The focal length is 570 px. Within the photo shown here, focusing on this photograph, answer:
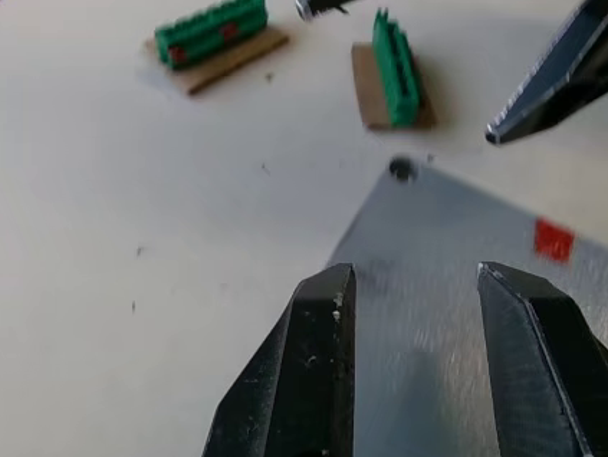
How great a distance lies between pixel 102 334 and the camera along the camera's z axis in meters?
0.157

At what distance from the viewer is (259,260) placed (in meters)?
0.173

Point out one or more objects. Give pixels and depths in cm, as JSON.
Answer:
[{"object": "flat grey lid", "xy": [431, 324], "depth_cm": 11.5}]

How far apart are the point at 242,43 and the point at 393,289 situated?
0.135m

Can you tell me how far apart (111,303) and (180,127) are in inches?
2.66

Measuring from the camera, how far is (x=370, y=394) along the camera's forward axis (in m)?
0.105

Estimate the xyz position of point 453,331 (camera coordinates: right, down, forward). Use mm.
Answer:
(31, 21, 115)

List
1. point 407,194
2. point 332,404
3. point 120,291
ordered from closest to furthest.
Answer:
point 332,404 → point 407,194 → point 120,291

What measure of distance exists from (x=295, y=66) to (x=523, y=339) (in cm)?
16.9

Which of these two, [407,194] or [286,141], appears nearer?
[407,194]

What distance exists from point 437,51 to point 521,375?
0.184 meters

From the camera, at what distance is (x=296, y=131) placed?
0.202 metres

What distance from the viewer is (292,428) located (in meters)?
0.060

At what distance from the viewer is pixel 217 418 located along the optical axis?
0.217 ft

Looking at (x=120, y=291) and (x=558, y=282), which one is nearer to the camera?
(x=558, y=282)

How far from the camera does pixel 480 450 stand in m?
0.100

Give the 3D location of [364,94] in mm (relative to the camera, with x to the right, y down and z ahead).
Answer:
(23, -50, 209)

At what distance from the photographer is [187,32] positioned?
0.201 m
